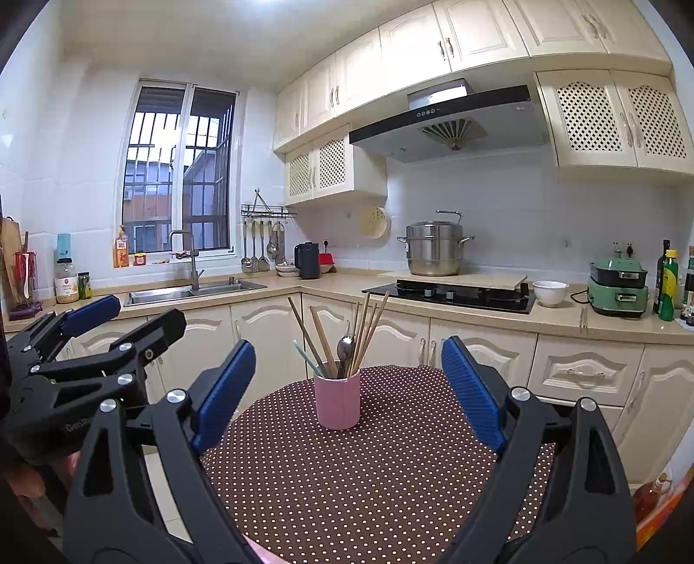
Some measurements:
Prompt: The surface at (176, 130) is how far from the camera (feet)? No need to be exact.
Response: 5 feet.

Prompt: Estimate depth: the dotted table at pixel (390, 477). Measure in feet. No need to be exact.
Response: 1 foot.

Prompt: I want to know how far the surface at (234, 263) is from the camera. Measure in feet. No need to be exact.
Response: 6 feet.

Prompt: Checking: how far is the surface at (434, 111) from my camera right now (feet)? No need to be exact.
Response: 3 feet.

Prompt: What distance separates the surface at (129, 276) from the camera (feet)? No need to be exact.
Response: 4 feet.

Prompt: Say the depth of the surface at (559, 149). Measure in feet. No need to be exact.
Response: 2 feet.

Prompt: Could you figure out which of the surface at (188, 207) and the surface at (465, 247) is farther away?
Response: The surface at (188, 207).

